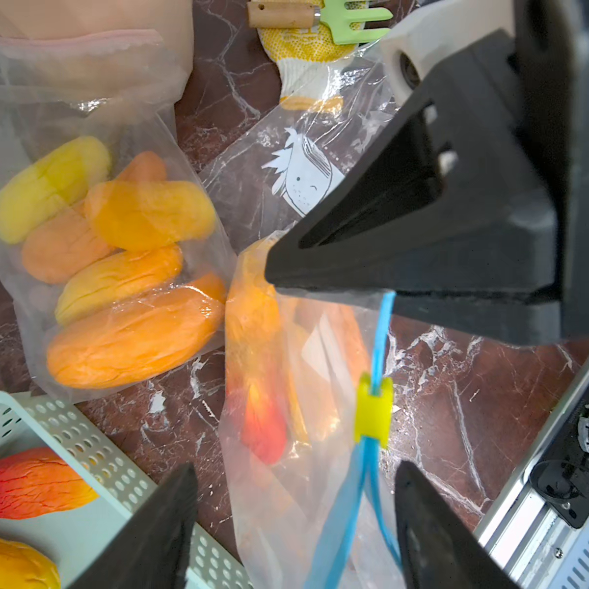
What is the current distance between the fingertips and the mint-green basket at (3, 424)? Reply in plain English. The straight-line distance between the gripper tips and the mint-green basket at (3, 424) is 31.0cm.
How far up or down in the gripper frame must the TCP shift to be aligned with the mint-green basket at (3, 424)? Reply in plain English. In the gripper's frame, the vertical correction needed to align with the mint-green basket at (3, 424) is 12.9cm down.
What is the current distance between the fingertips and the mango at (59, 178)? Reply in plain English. The straight-line distance between the gripper tips and the mango at (59, 178) is 33.6cm.
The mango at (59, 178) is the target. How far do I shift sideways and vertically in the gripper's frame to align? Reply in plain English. The alignment correction needed for the mango at (59, 178) in the gripper's frame is 21.7cm left and 3.9cm up.
